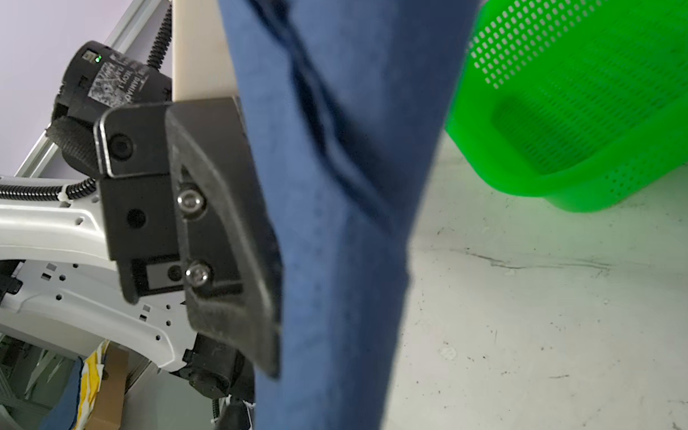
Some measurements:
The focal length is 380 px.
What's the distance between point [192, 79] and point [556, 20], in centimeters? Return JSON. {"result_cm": 49.5}
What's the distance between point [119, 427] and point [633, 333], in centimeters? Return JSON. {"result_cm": 83.6}
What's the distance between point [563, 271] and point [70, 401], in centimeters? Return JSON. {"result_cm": 94.5}
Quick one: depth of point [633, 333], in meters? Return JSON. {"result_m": 0.326}
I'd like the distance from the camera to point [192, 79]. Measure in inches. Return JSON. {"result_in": 4.5}
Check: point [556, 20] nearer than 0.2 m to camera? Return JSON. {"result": false}
